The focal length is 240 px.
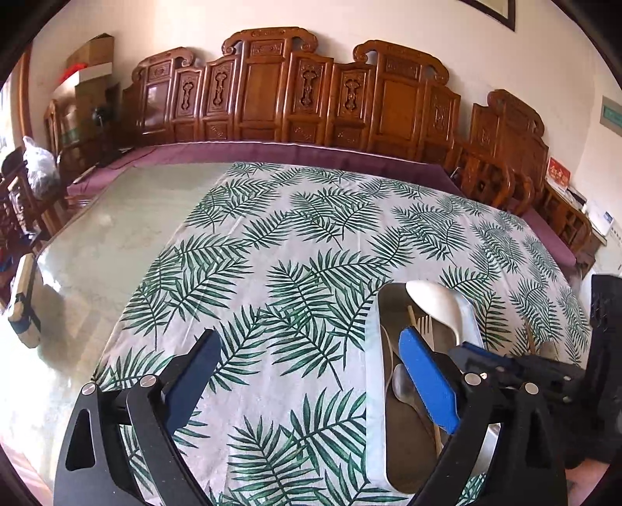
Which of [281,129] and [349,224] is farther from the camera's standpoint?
[281,129]

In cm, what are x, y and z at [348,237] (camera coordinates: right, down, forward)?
(6.2, -4.5, 38.5)

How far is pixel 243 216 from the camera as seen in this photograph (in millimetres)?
403

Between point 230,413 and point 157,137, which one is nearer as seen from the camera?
point 230,413

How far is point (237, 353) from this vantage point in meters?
0.230

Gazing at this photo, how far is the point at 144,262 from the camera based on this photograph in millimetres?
304

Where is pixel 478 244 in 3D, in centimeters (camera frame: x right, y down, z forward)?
(36.0, -4.4, 42.0)

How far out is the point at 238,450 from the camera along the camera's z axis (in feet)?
0.520

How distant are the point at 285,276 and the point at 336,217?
16.9 centimetres

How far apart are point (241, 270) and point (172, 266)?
0.106m

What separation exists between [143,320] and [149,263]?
104 millimetres

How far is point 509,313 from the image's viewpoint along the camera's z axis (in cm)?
29.2

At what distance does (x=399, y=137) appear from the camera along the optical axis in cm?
104.4

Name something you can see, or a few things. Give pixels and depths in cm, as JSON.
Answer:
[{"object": "serving spoon", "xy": [435, 304], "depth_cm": 23.1}, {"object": "tray", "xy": [375, 389], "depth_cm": 18.4}]

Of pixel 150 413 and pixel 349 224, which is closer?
pixel 150 413

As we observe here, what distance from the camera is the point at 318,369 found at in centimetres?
22.7

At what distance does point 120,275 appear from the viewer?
28.1 cm

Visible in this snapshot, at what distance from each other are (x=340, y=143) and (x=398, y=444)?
48.12 inches
